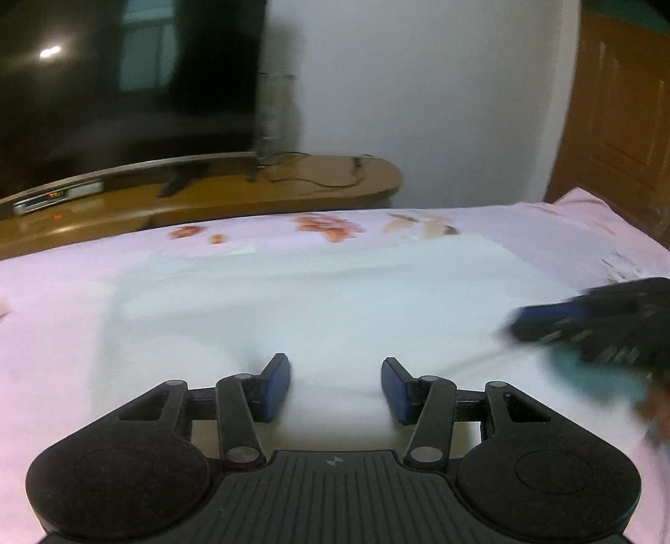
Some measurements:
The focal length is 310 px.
**Question:** Do you think point (252,148) or point (287,263) is closer to the camera?
**Answer:** point (287,263)

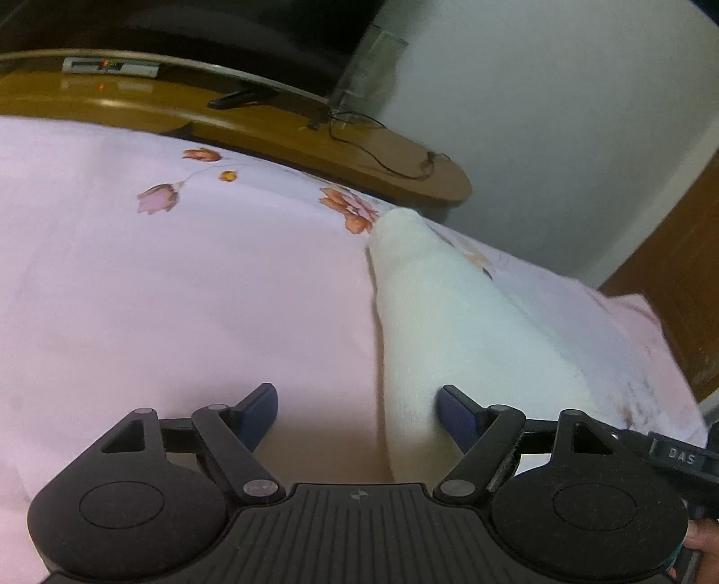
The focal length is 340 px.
**Question:** Do you think point (284,404) or point (411,159) is closer to the camera?
**Answer:** point (284,404)

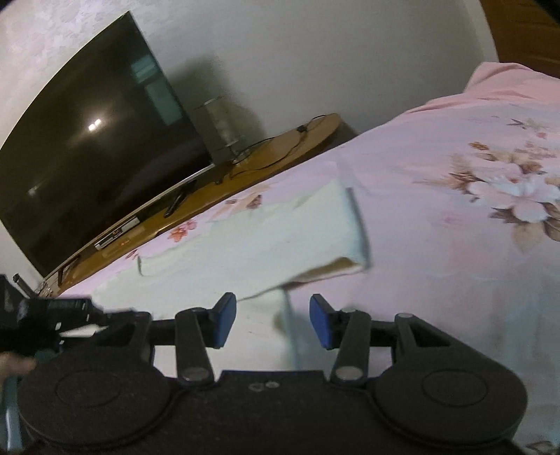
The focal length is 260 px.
**Question:** Do you think point (207,270) or point (391,296) is closer to the camera?
**Answer:** point (391,296)

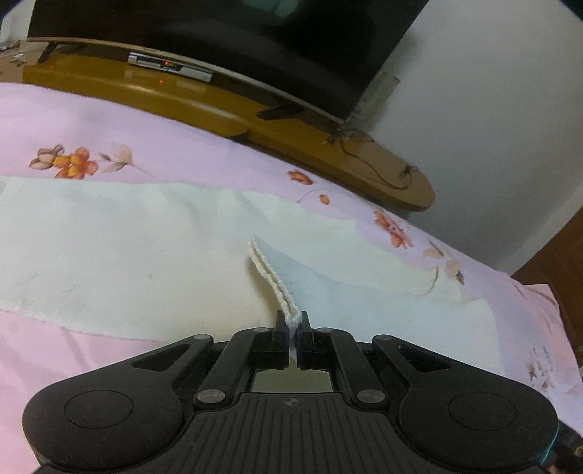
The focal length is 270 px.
**Question:** Do you think point (506,218) or point (251,326) is closer to the camera?
**Answer:** point (251,326)

